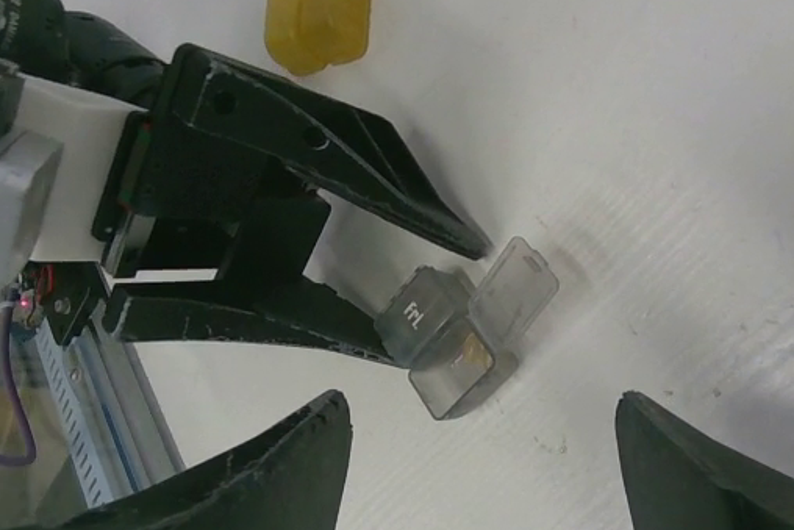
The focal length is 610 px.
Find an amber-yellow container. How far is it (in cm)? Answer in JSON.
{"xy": [319, 17], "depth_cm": 30.6}
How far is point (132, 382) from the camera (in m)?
0.428
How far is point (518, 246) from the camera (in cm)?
22.5
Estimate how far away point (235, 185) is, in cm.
23.1
